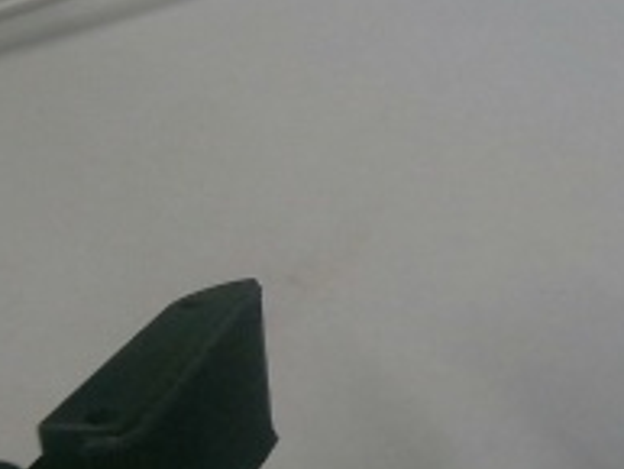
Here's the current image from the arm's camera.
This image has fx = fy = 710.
Answer this for the image: point (315,114) closer to the camera than point (535,295)? Answer in JSON. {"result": false}
If you stretched a string from point (289,82) straight to point (619,176), how long would it be? In inches, please. Answer in JSON. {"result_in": 4.9}
Which is further off, point (289,82) or point (496,92)? Answer in JSON. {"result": "point (289,82)"}
Kindly provide the distance between point (496,467) and point (315,114). In inches, please. Answer in JSON. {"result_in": 5.5}
how far is it point (224,95) to point (535,295)
In inches, please. Answer in JSON. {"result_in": 5.7}
